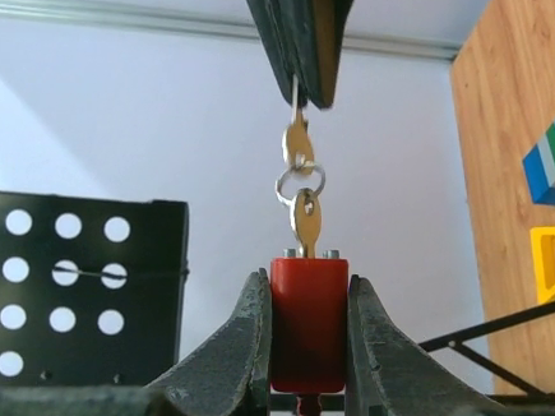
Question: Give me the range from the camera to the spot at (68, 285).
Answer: 51.2 cm

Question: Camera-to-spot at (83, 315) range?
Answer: 51.3 cm

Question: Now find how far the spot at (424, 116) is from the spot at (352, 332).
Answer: 92.7 cm

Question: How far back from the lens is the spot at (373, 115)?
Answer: 97.0 cm

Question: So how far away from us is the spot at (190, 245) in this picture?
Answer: 84.0 cm

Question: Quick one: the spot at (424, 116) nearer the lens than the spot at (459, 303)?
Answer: no

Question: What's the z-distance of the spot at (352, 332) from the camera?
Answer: 10.6 cm

